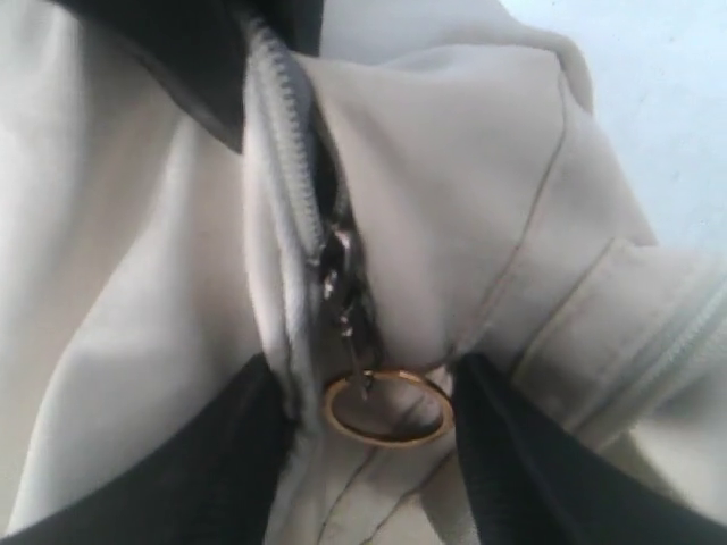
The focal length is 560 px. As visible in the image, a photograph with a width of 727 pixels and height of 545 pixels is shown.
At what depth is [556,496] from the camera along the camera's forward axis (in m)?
0.075

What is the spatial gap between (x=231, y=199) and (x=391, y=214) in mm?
37

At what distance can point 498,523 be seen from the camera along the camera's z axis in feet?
0.331

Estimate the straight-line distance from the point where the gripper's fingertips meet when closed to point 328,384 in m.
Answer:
0.010

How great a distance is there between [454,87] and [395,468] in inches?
3.58

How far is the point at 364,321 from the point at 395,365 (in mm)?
14

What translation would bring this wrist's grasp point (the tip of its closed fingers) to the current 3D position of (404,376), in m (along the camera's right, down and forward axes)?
(0.008, -0.004, 0.002)

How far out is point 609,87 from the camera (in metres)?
0.272

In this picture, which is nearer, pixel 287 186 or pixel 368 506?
pixel 287 186

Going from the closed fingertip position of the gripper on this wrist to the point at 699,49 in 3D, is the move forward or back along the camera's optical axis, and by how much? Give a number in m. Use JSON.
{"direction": "forward", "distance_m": 0.152}

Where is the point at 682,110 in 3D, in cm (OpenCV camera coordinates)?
(15.0, -6.4, 26.4)

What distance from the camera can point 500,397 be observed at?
99 mm

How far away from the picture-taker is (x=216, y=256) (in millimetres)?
123

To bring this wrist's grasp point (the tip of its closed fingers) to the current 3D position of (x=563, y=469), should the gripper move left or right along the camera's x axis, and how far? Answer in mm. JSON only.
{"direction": "right", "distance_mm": 26}

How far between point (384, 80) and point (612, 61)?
207 millimetres

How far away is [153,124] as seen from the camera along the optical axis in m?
0.126

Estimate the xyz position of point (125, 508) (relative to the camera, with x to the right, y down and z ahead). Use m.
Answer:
(-0.027, 0.030, 0.066)

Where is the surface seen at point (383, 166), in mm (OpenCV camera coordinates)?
(4, -16, 113)

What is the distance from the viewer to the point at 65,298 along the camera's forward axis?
0.125m

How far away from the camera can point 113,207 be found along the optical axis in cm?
12.6

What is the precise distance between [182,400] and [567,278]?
87 mm

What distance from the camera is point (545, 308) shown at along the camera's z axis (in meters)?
0.126
